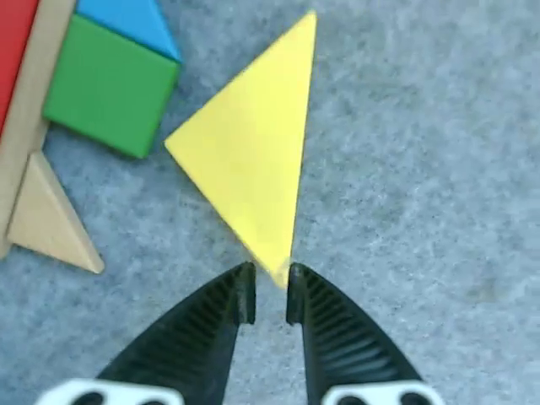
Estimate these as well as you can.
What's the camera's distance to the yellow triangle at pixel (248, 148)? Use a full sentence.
From the viewpoint of this photo, the yellow triangle at pixel (248, 148) is 13.4 centimeters away.
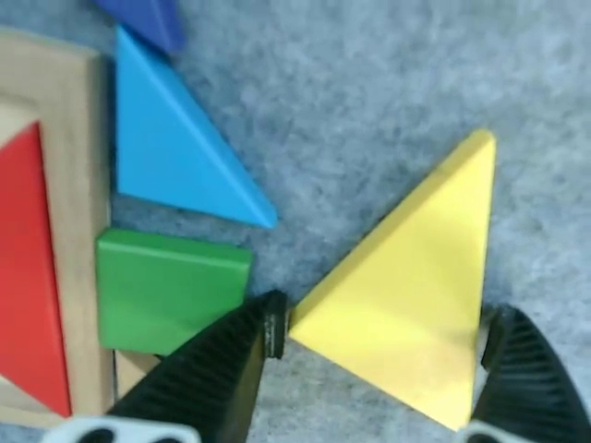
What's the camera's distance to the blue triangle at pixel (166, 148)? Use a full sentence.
From the viewpoint of this photo, the blue triangle at pixel (166, 148) is 8.3 centimeters away.
